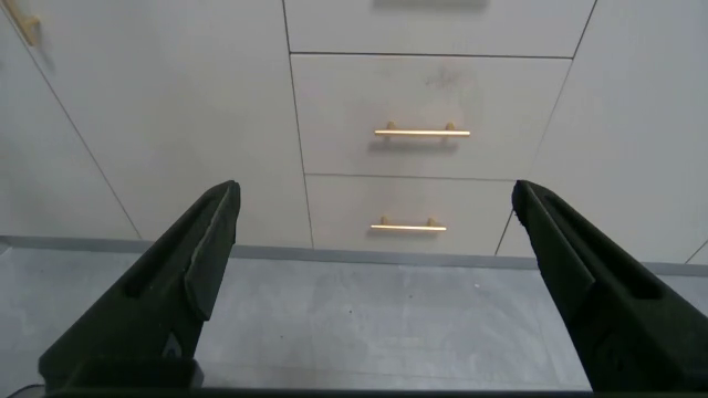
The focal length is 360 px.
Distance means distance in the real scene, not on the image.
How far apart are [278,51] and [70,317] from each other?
76.4 cm

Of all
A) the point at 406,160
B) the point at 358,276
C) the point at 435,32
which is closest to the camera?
the point at 435,32

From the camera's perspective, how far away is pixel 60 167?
0.734 meters

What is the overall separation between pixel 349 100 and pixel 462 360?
0.547 meters

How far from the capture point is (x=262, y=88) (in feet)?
1.903

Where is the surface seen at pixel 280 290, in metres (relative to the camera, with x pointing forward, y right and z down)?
(0.844, -0.169, 0.216)

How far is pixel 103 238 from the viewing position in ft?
2.977

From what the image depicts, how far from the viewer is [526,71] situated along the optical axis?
1.757 ft

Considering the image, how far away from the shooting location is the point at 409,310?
2.634 ft

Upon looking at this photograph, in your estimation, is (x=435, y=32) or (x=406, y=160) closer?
(x=435, y=32)

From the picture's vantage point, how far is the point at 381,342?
75.0 centimetres

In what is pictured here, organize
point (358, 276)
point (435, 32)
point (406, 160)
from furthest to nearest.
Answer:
point (358, 276)
point (406, 160)
point (435, 32)

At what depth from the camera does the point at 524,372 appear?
69.7cm

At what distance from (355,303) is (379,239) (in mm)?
155

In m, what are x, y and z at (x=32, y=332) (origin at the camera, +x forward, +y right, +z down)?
(0.781, -0.695, 0.292)

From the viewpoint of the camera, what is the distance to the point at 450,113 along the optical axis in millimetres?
592

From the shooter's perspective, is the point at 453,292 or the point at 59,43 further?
the point at 453,292

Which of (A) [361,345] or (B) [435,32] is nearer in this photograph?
(B) [435,32]

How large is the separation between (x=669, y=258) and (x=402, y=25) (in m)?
0.832

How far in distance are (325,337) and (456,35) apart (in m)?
0.614

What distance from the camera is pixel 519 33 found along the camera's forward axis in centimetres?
49.9

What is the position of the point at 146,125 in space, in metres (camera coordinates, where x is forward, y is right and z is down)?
(0.646, -0.369, -0.129)

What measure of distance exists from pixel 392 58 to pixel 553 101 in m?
0.265
